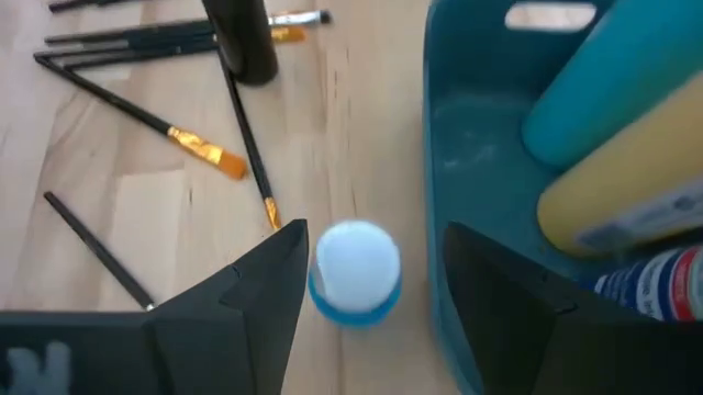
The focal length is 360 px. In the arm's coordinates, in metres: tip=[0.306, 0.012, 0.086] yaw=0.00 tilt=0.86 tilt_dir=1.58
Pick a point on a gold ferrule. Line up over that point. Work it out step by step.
Gold ferrule: at (203, 149)
Where the gripper would land: (383, 259)
Error right in the image ~ -0.106 m
Error up in the image ~ 0.101 m
Image right, in the arm's axes = (cos(yaw), sin(yaw)) = (cos(0.00), sin(0.00)) = (1.000, 0.000)
Image up, in the arm's axes = (-sin(yaw), cos(yaw)) = (0.000, 1.000)
Move = error right * image right + error up * image up = -0.106 * (1.000, 0.000) + 0.101 * (0.000, 1.000) = (-0.106, 0.101) m
Goal = tip + move = (0.306, 0.012) + (-0.106, 0.101) = (0.200, 0.113) m
Distance to move = sqrt((-0.106)**2 + 0.101**2) = 0.146 m
Lined up already (within 0.02 m)? 0.146 >= 0.02, so no
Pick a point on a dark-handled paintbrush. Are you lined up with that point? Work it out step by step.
Dark-handled paintbrush: at (111, 263)
Where the gripper would land: (383, 259)
Error right in the image ~ -0.149 m
Error up in the image ~ 0.028 m
Image right, in the arm's axes = (cos(yaw), sin(yaw)) = (cos(0.00), sin(0.00)) = (1.000, 0.000)
Image up, in the arm's axes = (-sin(yaw), cos(yaw)) = (0.000, 1.000)
Move = error right * image right + error up * image up = -0.149 * (1.000, 0.000) + 0.028 * (0.000, 1.000) = (-0.149, 0.028) m
Goal = tip + move = (0.306, 0.012) + (-0.149, 0.028) = (0.157, 0.040) m
Distance to move = sqrt((-0.149)**2 + 0.028**2) = 0.152 m
Lined up (within 0.02 m)? 0.152 >= 0.02, so no
